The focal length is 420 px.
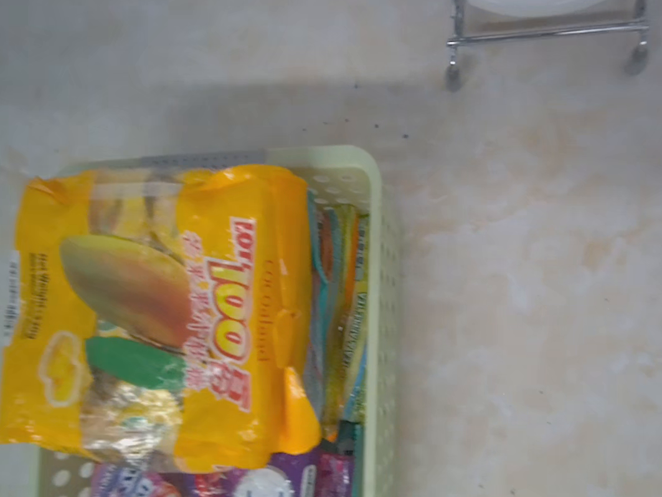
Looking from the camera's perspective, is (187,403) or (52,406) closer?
(187,403)

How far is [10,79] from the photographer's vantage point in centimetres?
47.0

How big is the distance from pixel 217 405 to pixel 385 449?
100 mm

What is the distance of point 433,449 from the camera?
26.2 centimetres

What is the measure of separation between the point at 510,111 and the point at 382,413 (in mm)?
204

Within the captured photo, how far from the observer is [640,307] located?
0.739ft

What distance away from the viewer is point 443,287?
0.912ft

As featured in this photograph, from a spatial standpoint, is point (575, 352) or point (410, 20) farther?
point (410, 20)

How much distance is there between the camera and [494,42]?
29.1 centimetres

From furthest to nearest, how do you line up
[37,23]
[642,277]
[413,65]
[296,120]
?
[37,23] > [296,120] > [413,65] > [642,277]

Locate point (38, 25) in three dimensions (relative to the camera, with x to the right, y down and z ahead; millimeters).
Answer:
(-250, -180, 466)

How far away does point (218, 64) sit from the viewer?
382mm

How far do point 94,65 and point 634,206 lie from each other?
448mm

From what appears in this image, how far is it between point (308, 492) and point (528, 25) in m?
0.312

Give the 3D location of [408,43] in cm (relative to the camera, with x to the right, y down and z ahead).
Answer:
(5.9, -13.6, 31.8)

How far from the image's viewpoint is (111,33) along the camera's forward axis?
43.1cm

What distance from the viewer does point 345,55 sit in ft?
1.105

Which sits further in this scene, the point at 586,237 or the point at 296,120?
the point at 296,120

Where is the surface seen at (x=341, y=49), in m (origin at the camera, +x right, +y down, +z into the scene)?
(0.012, -0.136, 0.339)

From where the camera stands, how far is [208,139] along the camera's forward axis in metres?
0.375

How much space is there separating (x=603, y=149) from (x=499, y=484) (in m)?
0.215

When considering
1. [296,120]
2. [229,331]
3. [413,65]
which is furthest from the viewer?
[296,120]

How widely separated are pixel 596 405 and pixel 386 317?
144 mm
